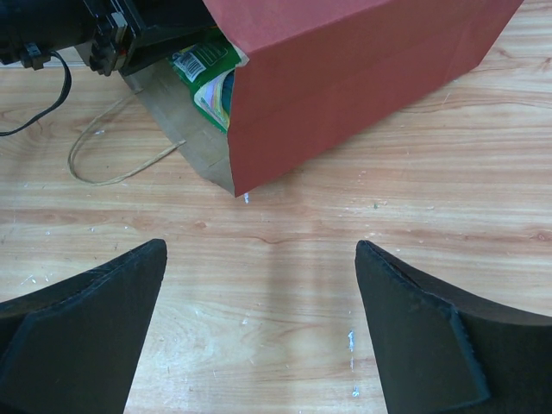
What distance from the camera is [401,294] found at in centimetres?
9.7

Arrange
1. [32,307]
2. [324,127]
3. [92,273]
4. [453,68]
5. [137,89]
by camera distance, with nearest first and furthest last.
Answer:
[32,307], [92,273], [324,127], [453,68], [137,89]

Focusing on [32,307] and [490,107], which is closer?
[32,307]

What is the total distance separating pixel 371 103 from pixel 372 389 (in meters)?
0.195

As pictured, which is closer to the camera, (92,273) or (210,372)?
(92,273)

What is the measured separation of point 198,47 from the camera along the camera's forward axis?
303mm

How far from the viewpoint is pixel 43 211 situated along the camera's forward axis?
29.1 centimetres

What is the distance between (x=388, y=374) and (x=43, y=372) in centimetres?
9.6

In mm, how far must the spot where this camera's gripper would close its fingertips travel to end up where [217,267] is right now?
121

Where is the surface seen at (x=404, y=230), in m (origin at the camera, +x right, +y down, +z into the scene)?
(0.101, 0.020, 0.260)

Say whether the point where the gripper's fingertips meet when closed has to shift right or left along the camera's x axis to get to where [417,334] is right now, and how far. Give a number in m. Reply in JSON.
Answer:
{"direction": "right", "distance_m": 0.044}

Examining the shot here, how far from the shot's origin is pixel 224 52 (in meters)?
0.299

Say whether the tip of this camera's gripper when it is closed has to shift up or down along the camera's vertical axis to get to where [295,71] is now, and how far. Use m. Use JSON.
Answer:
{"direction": "up", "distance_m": 0.084}

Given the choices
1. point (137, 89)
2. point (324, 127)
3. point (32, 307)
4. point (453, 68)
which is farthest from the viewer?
point (137, 89)

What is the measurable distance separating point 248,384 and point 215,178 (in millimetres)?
161

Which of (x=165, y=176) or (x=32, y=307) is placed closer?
(x=32, y=307)

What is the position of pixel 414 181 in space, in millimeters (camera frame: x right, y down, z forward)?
(116, -19, 274)

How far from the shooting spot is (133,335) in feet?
0.379

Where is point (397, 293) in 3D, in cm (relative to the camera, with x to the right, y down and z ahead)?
(3.7, 2.7, 10.1)

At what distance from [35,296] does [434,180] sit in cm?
27.3

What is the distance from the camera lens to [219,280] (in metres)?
0.256

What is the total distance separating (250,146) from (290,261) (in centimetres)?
10.3

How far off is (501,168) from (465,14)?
0.128 metres

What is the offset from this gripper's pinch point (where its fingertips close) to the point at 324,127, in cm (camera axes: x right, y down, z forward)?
(4.1, -7.2, 7.7)

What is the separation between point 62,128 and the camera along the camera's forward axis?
1.062 feet

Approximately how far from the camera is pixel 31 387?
0.068 metres

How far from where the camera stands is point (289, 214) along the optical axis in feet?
0.893
